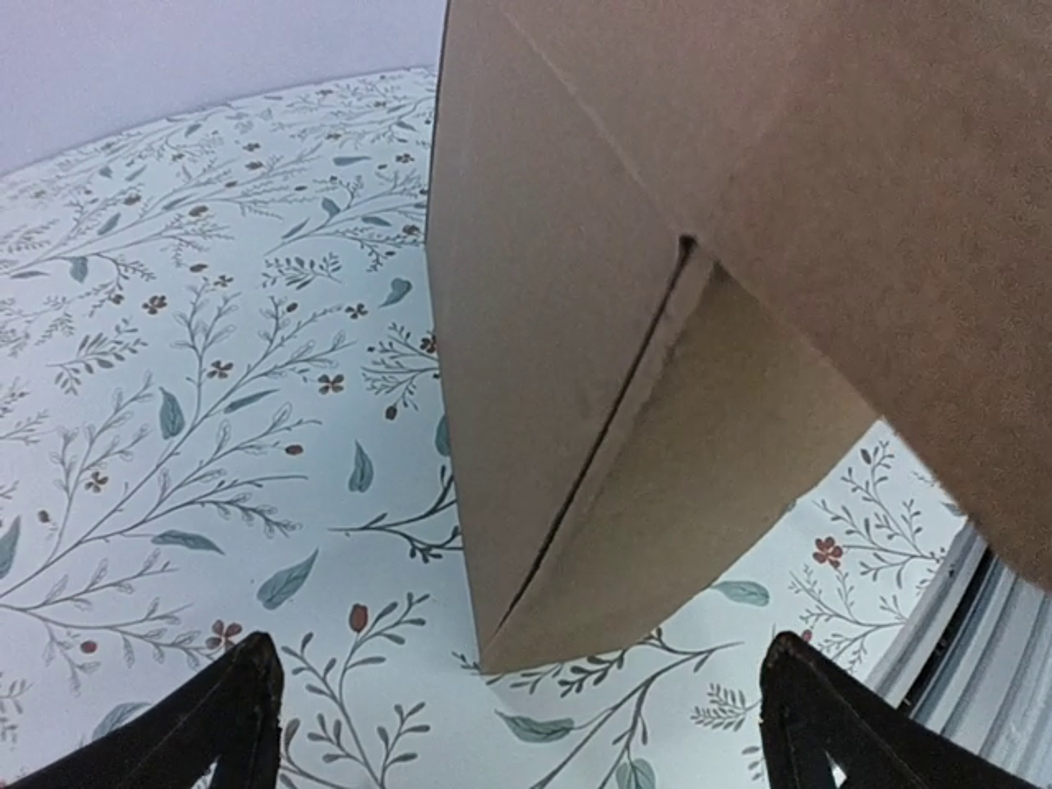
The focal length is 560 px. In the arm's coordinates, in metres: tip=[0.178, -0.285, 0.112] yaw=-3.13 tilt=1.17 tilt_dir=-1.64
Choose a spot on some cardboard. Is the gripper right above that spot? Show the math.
Cardboard: at (622, 516)
Going straight down, the gripper lands at: (471, 735)
Error right in the picture ≈ 0.017 m
Error up in the picture ≈ 0.028 m
Picture right, in the arm's axes = (cos(yaw), sin(yaw)) = (cos(-3.13), sin(-3.13)) = (-1.000, -0.012)
Picture up, in the arm's axes = (-sin(yaw), cos(yaw)) = (0.012, -1.000)
Move = error right × picture right + error up × picture up = 0.017 × (-1.000, -0.012) + 0.028 × (0.012, -1.000) = (-0.017, -0.028) m
Goal = tip + move = (0.178, -0.285) + (-0.017, -0.028) = (0.161, -0.313) m
Distance to move = √((-0.017)² + (-0.028)²) = 0.033 m
Lined up (within 0.02 m)? 0.033 ≥ 0.02, so no
